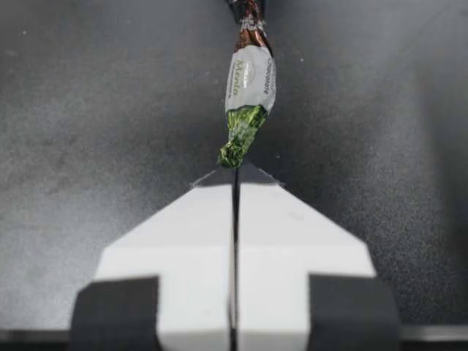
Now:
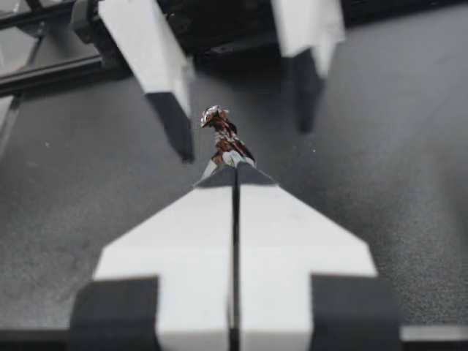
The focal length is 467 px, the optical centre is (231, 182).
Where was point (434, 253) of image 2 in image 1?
[405, 168]
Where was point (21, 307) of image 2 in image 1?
[11, 198]
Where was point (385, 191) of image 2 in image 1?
[366, 107]
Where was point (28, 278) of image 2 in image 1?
[15, 170]
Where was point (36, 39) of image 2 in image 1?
out of view
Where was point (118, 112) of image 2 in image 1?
[100, 1]
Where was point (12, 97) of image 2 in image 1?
out of view
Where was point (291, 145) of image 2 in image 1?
[280, 52]
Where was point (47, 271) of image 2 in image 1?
[34, 165]
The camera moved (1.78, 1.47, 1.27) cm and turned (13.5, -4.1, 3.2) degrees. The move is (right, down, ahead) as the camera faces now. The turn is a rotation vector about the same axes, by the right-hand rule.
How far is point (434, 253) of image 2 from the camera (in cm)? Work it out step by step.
In image 1: (405, 168)
Lens distortion: small
With the camera's turn undone = (405, 168) rotated by (-13.5, 4.1, -3.2) degrees = (450, 269)
Disparity in x = 450 - 434 = 16 px
Pixels from centre = 450 - 231 = 219 px
Depth = (focal length * move right - pixels from centre * move ahead) / disparity = (467 * 1.78 - 219 * 1.27) / 16 = (831.26 - 278.13) / 16 = 553.13 / 16 = 34.6 cm
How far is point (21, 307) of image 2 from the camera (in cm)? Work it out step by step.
In image 1: (11, 198)
Lens distortion: small
With the camera's turn undone = (11, 198) rotated by (-13.5, 4.1, -3.2) degrees = (47, 321)
Disparity in x = 47 - 21 = 26 px
Pixels from centre = 47 - 231 = -184 px
Depth = (focal length * move right - pixels from centre * move ahead) / disparity = (467 * 1.78 - (-184) * 1.27) / 26 = (831.26 - (-233.68)) / 26 = 1064.94 / 26 = 41.0 cm
